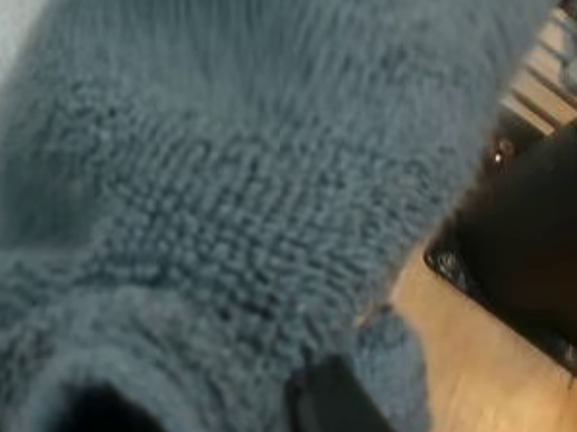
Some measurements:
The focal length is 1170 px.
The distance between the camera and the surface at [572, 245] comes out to 48 cm.
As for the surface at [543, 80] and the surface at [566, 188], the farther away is the surface at [543, 80].
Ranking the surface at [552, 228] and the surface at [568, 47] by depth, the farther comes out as the surface at [568, 47].
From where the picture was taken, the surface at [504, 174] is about 52 cm away.
